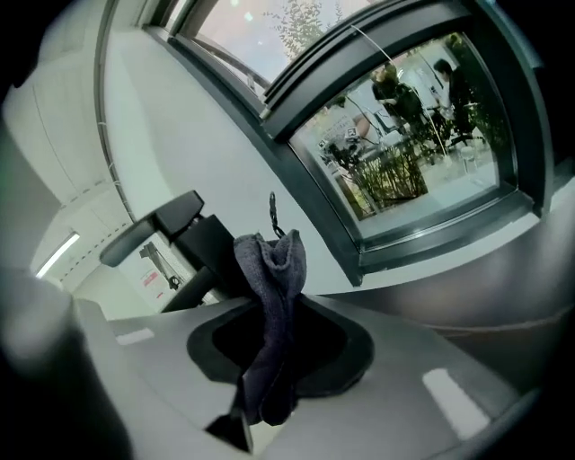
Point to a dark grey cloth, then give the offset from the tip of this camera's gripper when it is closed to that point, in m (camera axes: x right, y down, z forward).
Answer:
(269, 323), offset (-0.004, 0.019, -0.020)

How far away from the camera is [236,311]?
0.070m

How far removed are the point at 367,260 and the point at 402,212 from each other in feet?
0.803

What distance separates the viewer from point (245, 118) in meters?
0.332

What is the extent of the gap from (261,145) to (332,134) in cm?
23.4

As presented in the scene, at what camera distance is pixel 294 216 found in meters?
0.388

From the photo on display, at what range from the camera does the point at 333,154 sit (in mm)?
427

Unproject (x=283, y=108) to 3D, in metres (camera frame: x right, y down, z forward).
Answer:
(-0.003, -0.329, 0.309)

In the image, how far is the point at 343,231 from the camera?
1.642ft

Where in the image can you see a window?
[404, 152]

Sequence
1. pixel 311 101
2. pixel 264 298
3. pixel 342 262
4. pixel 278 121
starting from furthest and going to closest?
1. pixel 342 262
2. pixel 278 121
3. pixel 311 101
4. pixel 264 298

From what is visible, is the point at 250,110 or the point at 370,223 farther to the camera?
the point at 370,223

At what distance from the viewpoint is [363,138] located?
0.353 meters

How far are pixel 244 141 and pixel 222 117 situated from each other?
0.347 ft

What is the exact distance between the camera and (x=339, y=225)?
0.487m

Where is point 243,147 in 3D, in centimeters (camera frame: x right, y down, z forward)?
(-11.1, -21.4, 33.3)

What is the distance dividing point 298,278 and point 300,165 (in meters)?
0.425

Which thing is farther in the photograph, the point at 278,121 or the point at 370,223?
the point at 370,223

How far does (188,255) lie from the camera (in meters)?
0.090
